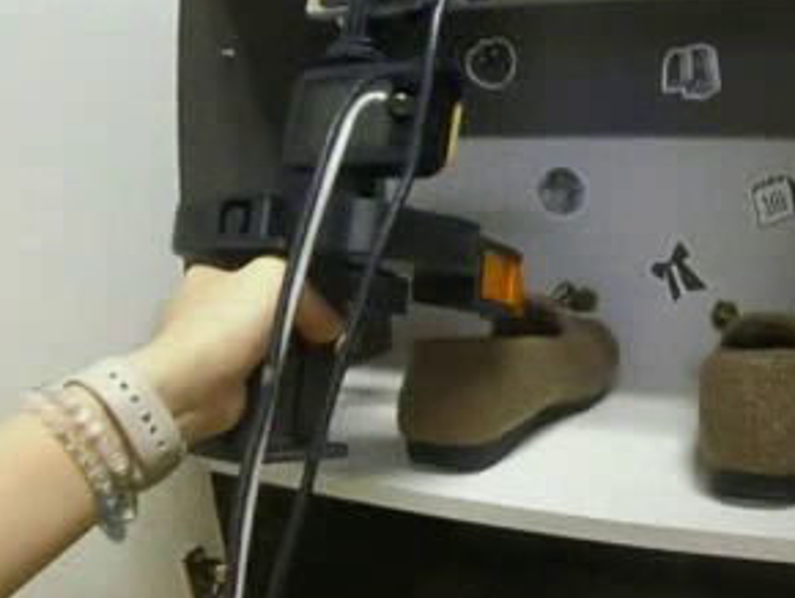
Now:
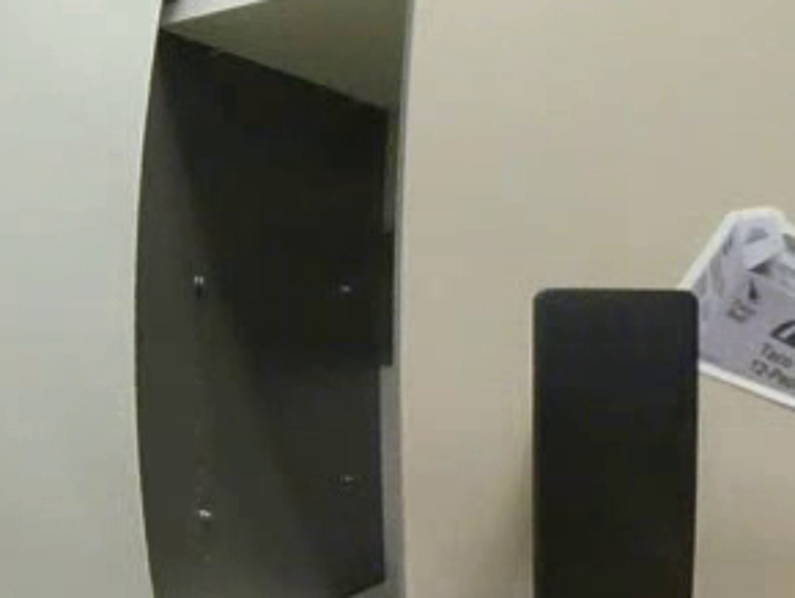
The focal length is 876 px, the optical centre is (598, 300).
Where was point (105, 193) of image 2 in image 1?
out of view
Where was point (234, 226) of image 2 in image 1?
[256, 10]
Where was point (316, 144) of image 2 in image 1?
out of view
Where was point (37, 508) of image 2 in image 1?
[89, 259]
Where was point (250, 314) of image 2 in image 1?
[270, 89]
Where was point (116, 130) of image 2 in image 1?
out of view
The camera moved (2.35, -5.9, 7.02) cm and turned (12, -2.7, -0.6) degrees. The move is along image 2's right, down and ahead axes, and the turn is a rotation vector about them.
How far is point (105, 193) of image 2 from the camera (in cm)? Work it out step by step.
In image 1: out of view, so can't triangulate
Depth by eye ≈ 42.2 cm
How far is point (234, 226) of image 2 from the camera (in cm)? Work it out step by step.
In image 1: (256, 10)
Lens distortion: too large to triangulate
Depth by eye ≈ 53.2 cm
